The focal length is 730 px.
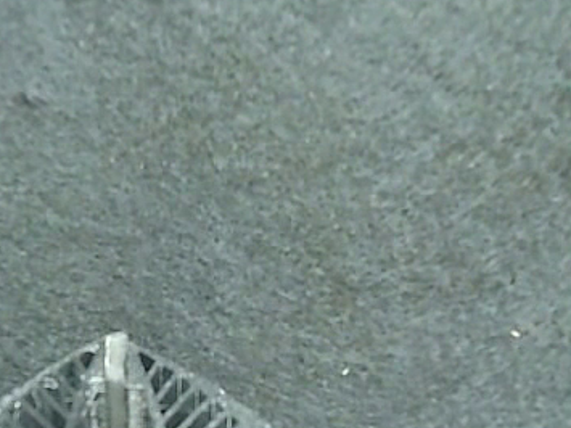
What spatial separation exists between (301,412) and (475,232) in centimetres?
4.6

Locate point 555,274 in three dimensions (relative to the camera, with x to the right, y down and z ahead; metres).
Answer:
(0.049, 0.011, 0.143)

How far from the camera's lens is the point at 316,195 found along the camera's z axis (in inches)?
5.26

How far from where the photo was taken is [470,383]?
0.465 ft

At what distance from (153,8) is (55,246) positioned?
45mm

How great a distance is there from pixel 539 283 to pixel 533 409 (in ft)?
0.079

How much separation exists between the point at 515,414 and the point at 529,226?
0.117 ft

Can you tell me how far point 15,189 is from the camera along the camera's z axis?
0.124 metres

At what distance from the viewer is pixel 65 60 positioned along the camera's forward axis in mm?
124

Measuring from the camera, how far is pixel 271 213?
132 mm

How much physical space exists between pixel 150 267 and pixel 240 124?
3.0 cm

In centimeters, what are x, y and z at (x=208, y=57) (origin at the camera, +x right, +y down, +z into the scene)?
(-1.3, -2.7, 12.8)

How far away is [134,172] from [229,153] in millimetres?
17

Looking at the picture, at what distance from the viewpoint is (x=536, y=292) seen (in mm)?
142

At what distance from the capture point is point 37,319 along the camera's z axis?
4.98 inches

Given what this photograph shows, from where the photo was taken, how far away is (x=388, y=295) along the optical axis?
13.7 cm

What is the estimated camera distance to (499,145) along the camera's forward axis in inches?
5.46

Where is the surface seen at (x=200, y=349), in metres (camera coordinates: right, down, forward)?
(-0.016, 0.025, 0.132)
